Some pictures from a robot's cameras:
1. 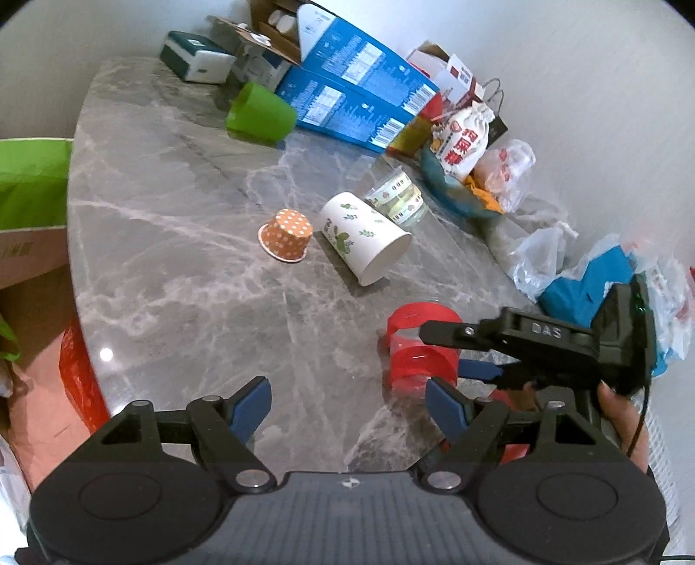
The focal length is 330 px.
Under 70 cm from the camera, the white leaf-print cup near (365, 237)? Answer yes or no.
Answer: yes
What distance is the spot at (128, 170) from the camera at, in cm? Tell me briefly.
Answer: I'd estimate 23.1 cm.
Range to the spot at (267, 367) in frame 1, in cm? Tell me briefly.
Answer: I'd estimate 21.6 cm.
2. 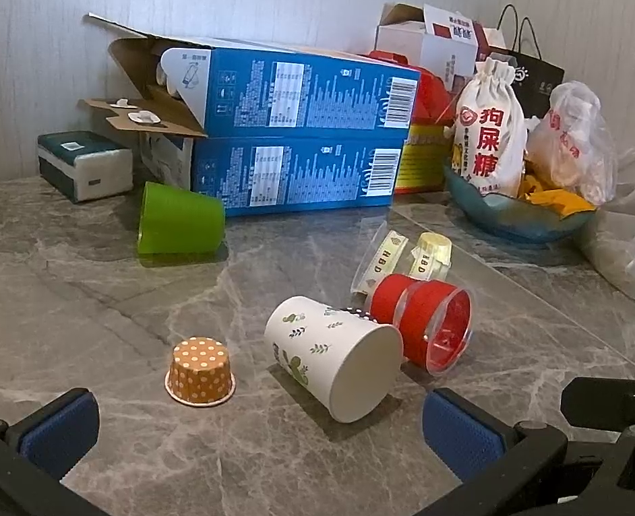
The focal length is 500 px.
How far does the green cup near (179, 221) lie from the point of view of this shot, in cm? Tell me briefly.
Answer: I'd estimate 46.9 cm.
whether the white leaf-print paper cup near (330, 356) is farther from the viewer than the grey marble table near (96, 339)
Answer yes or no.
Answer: no
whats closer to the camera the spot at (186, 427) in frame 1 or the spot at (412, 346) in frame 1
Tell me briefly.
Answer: Should be the spot at (186, 427) in frame 1.
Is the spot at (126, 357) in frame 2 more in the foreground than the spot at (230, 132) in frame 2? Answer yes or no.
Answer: yes
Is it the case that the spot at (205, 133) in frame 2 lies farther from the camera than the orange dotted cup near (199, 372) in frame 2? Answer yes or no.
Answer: yes
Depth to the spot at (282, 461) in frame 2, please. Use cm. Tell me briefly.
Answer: Estimated at 28.8 cm.
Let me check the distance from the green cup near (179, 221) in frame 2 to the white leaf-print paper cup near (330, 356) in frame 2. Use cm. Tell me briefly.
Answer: I get 23.6 cm.
